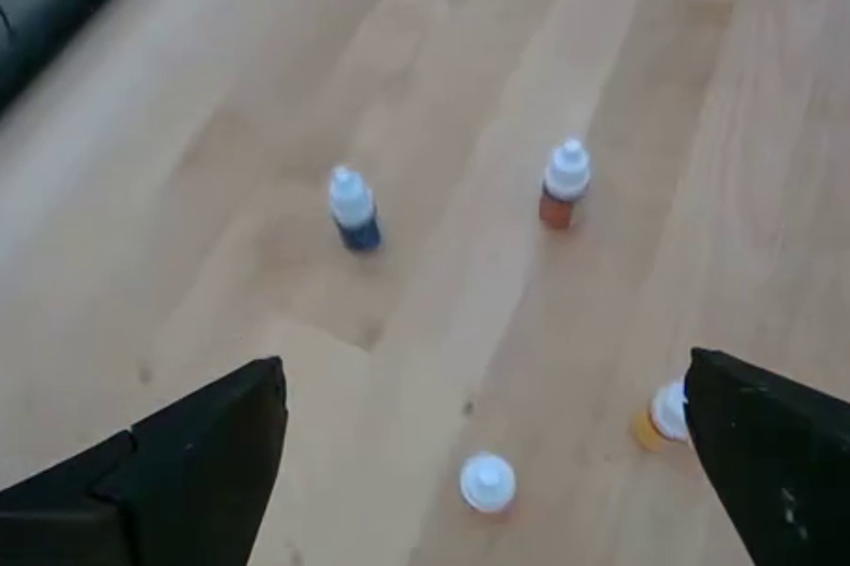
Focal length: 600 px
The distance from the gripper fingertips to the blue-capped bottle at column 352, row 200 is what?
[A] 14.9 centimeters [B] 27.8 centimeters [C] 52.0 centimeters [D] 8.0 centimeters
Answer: A
